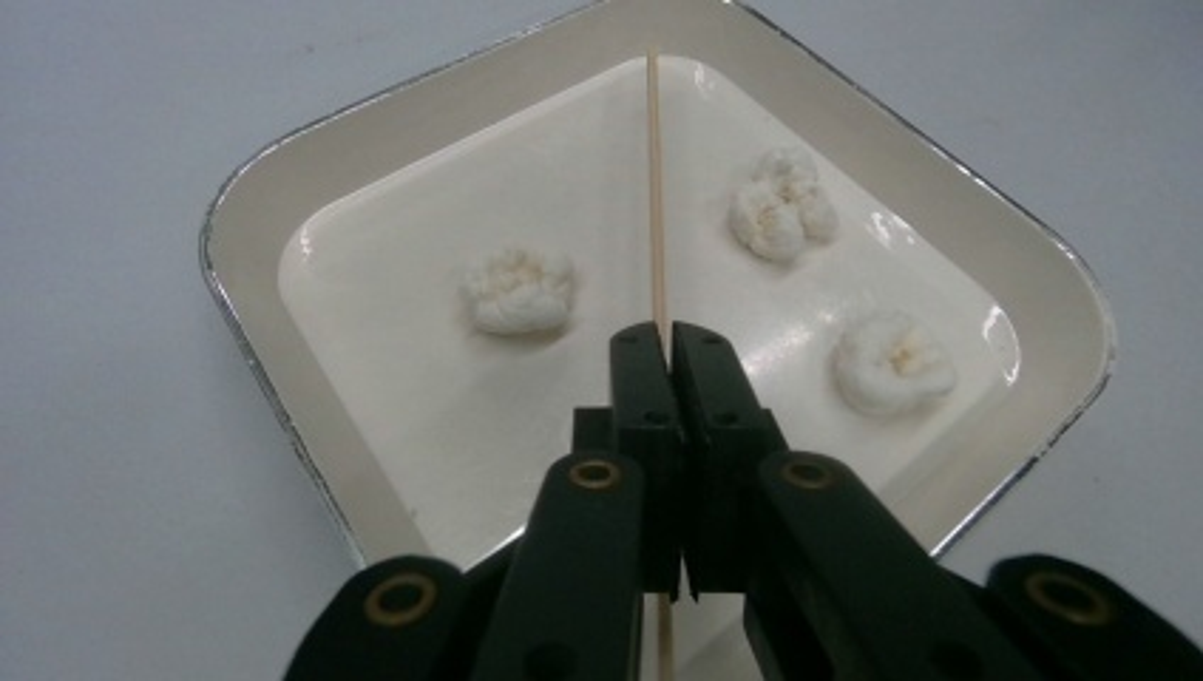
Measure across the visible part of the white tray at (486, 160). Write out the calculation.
Physical span ≈ 17.8 cm
Opposite edges: (214, 290), (1082, 269)
Span in the image = √((1082 - 214)² + (290 - 269)²) = 868 px
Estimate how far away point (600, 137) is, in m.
0.166
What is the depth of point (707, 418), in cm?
7.8
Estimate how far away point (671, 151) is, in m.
0.164
